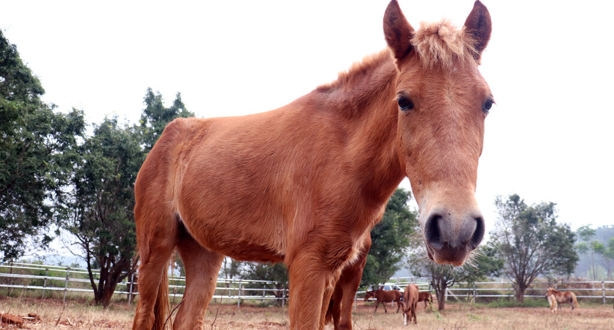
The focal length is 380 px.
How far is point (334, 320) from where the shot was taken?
19.1 feet

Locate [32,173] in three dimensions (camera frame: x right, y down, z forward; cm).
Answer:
(-907, 27, 1255)

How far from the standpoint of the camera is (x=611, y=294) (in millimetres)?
27438

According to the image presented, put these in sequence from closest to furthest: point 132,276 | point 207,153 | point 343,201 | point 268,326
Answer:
point 343,201 → point 207,153 → point 268,326 → point 132,276

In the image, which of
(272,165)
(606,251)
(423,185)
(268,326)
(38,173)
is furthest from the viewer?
(606,251)

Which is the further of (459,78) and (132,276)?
(132,276)

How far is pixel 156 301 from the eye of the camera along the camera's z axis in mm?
3801

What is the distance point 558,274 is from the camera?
29891 mm

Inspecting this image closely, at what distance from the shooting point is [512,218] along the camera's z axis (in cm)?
3034

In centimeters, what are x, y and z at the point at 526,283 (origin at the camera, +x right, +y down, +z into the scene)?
(1695, 916, 2945)

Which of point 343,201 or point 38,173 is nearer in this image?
point 343,201

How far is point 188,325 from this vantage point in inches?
144

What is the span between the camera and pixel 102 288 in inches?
571

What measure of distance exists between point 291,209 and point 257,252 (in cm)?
58

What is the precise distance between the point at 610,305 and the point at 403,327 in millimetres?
21727

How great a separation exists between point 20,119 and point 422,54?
538 inches

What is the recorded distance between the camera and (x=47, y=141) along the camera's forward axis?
1362 cm

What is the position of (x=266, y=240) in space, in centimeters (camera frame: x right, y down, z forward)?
(-29, 54, 272)

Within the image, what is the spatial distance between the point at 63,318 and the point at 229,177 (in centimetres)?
555

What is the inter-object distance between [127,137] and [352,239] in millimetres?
14857

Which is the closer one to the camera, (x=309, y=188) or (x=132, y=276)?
(x=309, y=188)

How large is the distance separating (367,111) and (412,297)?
512 inches

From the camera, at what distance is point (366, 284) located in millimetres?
17719
